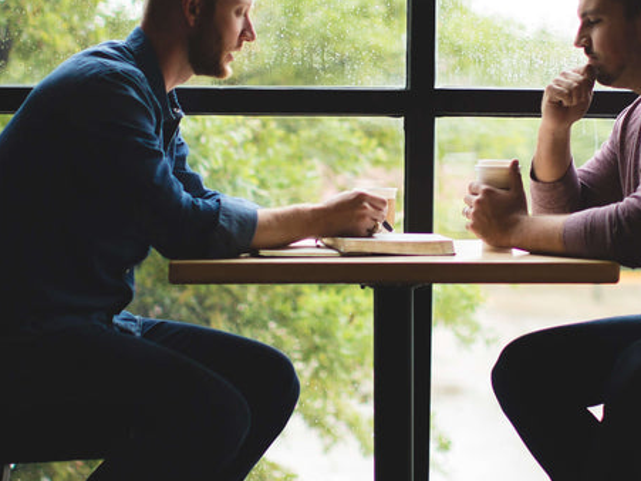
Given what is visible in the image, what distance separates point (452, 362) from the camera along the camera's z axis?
8.79ft

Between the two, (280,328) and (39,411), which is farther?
(280,328)

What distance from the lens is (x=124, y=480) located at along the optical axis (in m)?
2.00

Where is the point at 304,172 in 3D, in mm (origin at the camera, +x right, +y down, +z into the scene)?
(-36, -161, 2644)

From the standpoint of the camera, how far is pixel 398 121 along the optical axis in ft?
8.58

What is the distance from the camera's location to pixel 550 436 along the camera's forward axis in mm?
2225

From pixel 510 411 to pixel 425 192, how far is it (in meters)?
0.57

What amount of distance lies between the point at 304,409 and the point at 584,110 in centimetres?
98

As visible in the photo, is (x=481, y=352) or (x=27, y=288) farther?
(x=481, y=352)

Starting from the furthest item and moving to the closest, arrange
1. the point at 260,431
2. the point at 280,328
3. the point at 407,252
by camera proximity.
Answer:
the point at 280,328 > the point at 260,431 > the point at 407,252

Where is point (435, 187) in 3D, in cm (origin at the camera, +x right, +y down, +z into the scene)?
(27, -13, 260)

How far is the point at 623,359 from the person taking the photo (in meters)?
2.06

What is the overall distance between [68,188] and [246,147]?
675 millimetres

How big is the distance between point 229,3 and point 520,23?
0.77 metres

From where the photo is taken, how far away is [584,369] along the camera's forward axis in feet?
7.42

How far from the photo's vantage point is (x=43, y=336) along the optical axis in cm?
202

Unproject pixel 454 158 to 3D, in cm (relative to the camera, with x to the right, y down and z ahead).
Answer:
(32, -19, 261)

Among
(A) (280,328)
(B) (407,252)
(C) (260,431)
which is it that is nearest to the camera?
(B) (407,252)

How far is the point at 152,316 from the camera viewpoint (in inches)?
107

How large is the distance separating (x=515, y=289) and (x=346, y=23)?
0.75 m

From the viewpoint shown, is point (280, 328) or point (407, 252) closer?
point (407, 252)

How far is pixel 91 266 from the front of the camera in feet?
6.86

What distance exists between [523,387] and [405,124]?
70 cm
